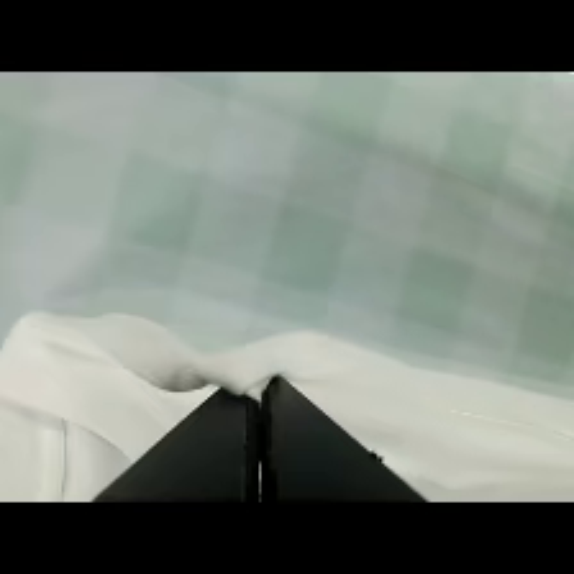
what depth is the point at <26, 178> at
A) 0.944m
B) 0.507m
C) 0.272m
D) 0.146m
C
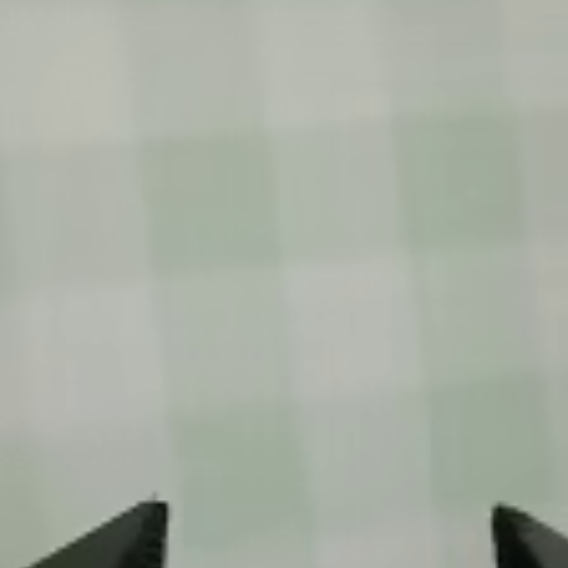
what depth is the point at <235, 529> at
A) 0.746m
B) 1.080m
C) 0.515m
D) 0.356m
D
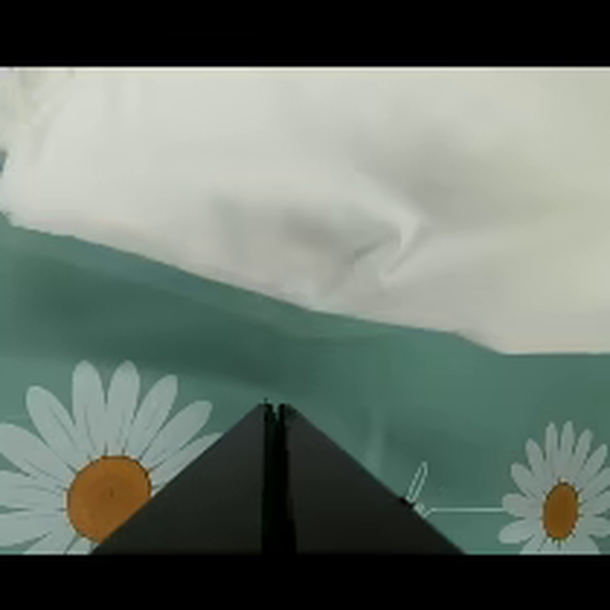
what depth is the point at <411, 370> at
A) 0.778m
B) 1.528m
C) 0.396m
C
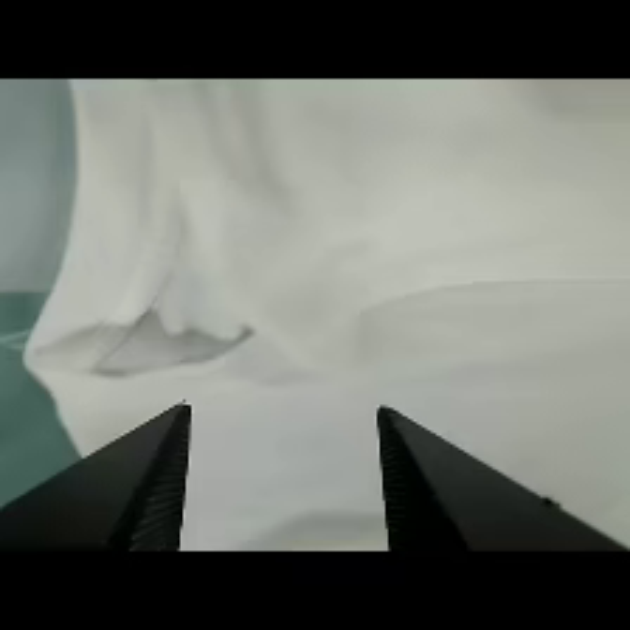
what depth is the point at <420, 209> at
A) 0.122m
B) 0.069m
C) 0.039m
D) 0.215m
D
